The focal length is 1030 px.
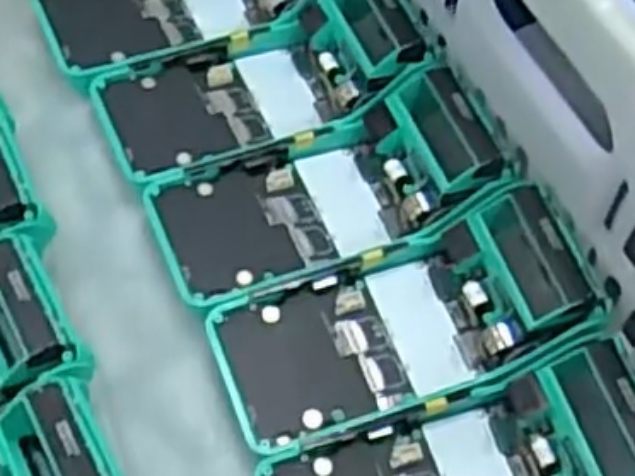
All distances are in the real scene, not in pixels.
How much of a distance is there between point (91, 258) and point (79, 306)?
25 mm

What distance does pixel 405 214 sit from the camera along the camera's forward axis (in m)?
0.512

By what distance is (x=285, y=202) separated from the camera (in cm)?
51.6

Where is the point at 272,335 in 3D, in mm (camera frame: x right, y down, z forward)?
(-21, 44, 476)

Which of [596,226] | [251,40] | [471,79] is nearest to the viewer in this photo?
[596,226]

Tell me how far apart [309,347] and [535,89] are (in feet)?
0.510

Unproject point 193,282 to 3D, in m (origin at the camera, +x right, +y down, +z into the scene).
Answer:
(-0.057, 0.020, 0.480)

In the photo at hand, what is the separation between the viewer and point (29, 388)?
1.444 ft

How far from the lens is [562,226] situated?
0.470 meters

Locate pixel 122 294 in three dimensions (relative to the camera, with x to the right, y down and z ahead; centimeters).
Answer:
(-9.4, 2.7, 50.3)

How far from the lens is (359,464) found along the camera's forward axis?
1.483ft

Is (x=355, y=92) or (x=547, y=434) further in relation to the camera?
(x=355, y=92)

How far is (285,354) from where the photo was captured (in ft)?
1.550

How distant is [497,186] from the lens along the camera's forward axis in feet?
1.569

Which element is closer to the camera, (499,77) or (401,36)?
(499,77)

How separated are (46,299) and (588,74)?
250 mm

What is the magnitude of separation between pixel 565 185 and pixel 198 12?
24.4 cm

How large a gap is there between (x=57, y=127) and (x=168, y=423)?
18.3cm

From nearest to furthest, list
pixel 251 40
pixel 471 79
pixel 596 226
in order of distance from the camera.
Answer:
1. pixel 596 226
2. pixel 471 79
3. pixel 251 40

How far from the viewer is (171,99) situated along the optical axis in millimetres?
541

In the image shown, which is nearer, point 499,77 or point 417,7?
point 499,77

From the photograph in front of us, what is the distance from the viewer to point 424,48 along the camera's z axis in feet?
1.715

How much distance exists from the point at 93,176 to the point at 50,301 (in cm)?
9.7
